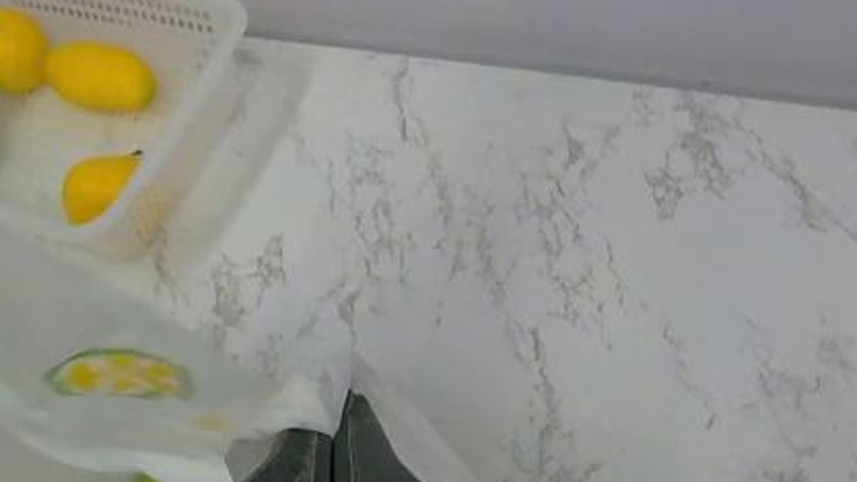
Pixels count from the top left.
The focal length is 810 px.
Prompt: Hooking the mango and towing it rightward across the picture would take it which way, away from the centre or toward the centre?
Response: Toward the centre.

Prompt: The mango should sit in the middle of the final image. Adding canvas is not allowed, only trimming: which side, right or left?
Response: Right.

